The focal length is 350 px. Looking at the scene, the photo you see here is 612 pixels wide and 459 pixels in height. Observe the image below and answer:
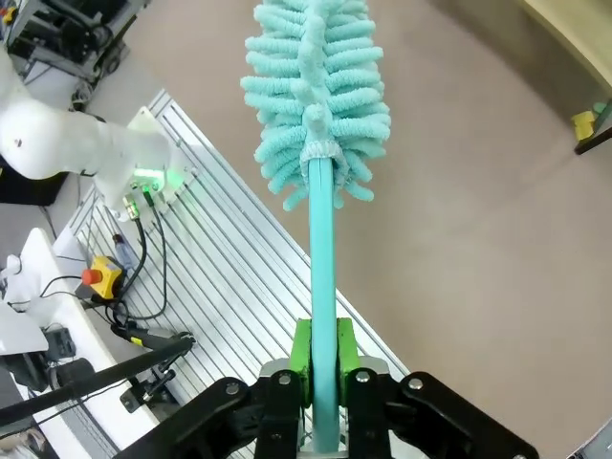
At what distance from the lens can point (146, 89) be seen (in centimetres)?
164.0

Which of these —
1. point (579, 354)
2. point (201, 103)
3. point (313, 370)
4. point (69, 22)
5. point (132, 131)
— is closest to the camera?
point (313, 370)

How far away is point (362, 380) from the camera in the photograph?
0.10 m

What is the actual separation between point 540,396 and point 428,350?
0.669ft

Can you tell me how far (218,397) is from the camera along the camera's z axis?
3.79 inches

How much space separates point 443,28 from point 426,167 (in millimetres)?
228

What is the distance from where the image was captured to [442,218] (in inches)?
17.16

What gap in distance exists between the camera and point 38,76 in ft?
4.71

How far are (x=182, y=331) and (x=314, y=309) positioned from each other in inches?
26.35

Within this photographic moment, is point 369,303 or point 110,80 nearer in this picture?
point 369,303

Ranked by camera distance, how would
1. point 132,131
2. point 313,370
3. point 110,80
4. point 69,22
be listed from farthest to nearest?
point 110,80 > point 69,22 > point 132,131 > point 313,370

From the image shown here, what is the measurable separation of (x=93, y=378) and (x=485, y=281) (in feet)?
1.75

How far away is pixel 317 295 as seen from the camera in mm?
123

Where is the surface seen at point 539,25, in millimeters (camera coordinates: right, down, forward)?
(375, -337, 380)

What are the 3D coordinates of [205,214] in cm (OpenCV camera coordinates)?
(-20.4, -4.6, 69.0)

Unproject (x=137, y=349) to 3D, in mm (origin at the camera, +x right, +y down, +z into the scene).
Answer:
(-392, 264, 717)

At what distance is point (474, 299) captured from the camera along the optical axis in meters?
0.42

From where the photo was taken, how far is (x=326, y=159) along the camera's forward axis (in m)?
0.13

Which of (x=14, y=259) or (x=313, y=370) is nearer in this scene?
(x=313, y=370)

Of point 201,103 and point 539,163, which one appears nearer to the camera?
point 539,163

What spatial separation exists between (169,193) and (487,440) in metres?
0.73

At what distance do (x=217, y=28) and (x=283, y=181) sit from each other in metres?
0.54

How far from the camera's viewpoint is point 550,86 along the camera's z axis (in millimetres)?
382
